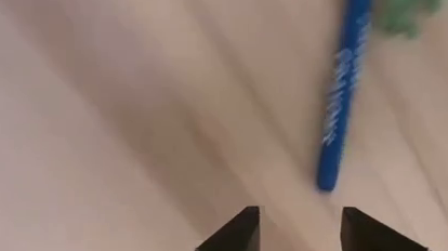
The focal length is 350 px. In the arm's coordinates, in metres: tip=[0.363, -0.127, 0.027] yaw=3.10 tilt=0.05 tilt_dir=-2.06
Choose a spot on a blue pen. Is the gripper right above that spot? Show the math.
Blue pen: pixel (356, 18)
Going straight down, the gripper lands at: (297, 185)
Offset right in the picture: about 0.018 m
Offset up in the picture: about 0.060 m
Picture right, in the arm's axes = (cos(yaw), sin(yaw)) = (cos(3.10), sin(3.10)) = (-0.999, 0.042)
Picture up, in the arm's axes = (-sin(yaw), cos(yaw)) = (-0.042, -0.999)
Move = offset right * picture right + offset up * picture up = 0.018 * (-0.999, 0.042) + 0.060 * (-0.042, -0.999) = (-0.021, -0.059) m
New position = tip + move = (0.363, -0.127) + (-0.021, -0.059) = (0.342, -0.186) m
Length of the move = sqrt((-0.021)^2 + (-0.059)^2) = 0.063 m
Lined up (within 0.02 m)? 0.063 >= 0.02, so no
